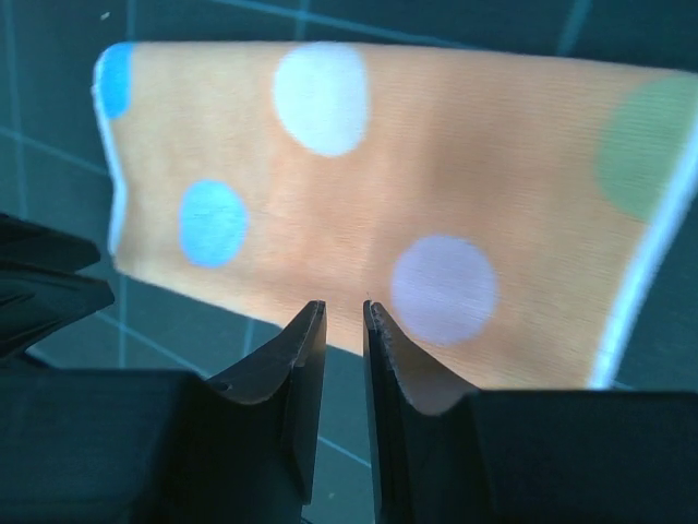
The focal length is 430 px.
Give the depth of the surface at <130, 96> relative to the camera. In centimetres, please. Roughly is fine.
20 centimetres.
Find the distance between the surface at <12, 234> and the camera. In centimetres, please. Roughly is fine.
21 centimetres.
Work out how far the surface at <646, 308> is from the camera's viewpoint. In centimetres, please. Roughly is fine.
16 centimetres.
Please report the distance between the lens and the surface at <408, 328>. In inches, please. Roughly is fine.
7 inches.
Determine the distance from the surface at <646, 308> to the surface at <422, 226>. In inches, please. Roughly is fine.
4 inches.
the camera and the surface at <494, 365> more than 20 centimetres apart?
No.
